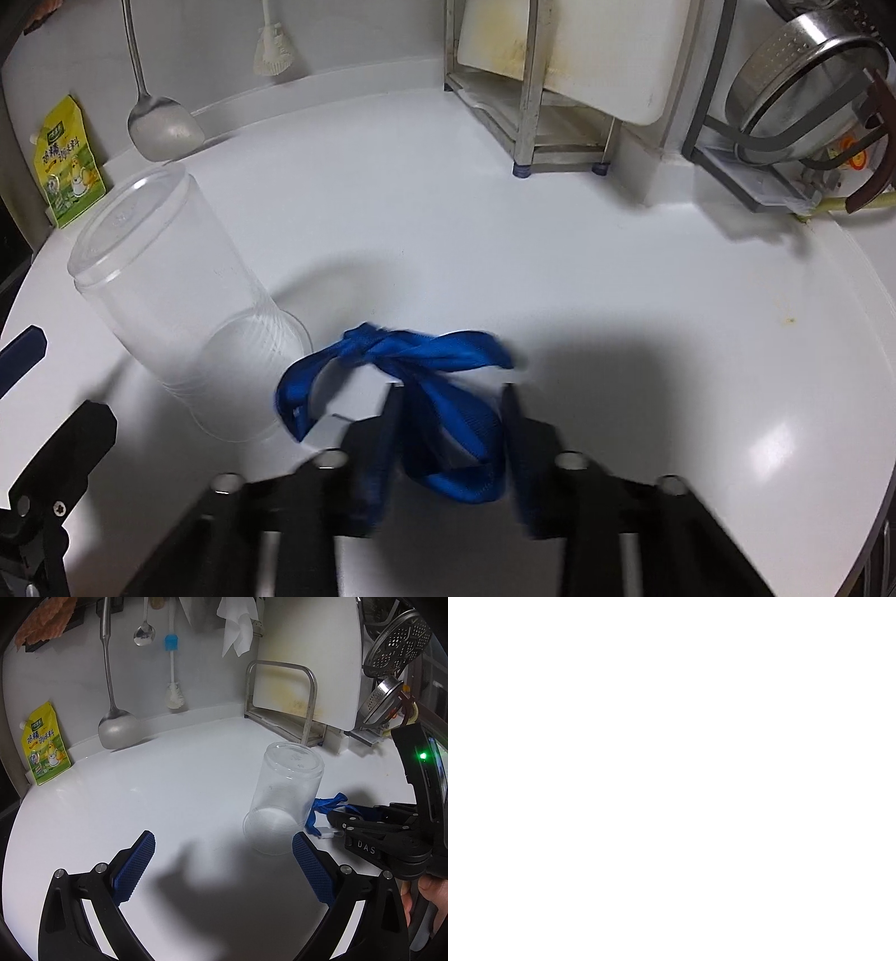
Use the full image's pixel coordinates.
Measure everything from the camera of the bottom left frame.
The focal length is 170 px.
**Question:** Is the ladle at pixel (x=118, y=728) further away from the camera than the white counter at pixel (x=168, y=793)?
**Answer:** yes

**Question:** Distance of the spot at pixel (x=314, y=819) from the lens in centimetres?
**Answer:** 17.1

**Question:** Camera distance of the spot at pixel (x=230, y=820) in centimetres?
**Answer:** 19.3

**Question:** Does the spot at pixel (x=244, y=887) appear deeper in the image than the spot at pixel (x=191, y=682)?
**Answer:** no

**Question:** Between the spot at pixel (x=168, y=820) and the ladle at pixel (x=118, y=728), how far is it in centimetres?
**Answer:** 22.1

